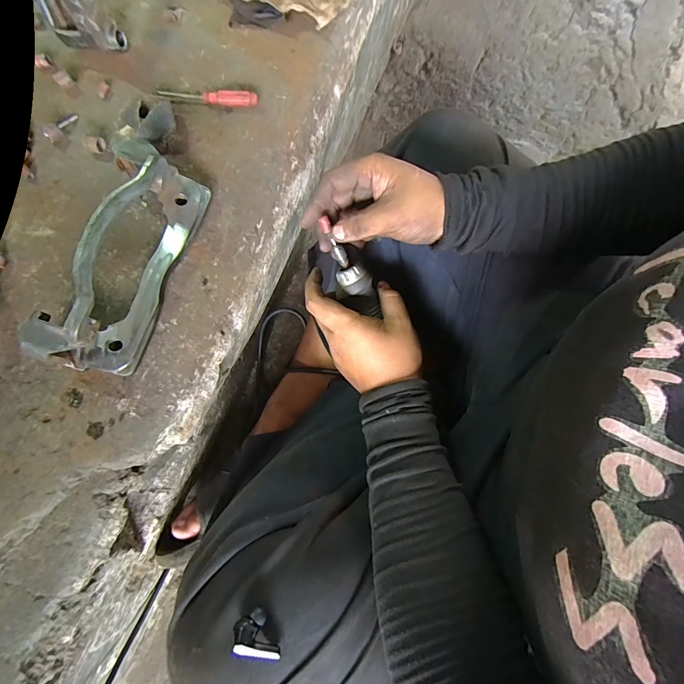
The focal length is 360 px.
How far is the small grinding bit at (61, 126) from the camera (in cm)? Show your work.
Opposite edges: (43, 136), (79, 117)
Real size across the line of sight ~ 4.0 cm
Apparent size = sqrt((79 - 43)**2 + (136 - 117)**2) = 41 px
Distance = focal length * real size / apparent size = 360 * 4.0 / 41 = 35.1 cm
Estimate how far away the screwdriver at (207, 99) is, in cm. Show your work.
Opposite edges: (157, 95), (258, 96)
Real size across the line of sight ~ 10.1 cm
Apparent size = sqrt((258 - 157)**2 + (96 - 95)**2) = 101 px
Distance = focal length * real size / apparent size = 360 * 10.1 / 101 = 36.0 cm
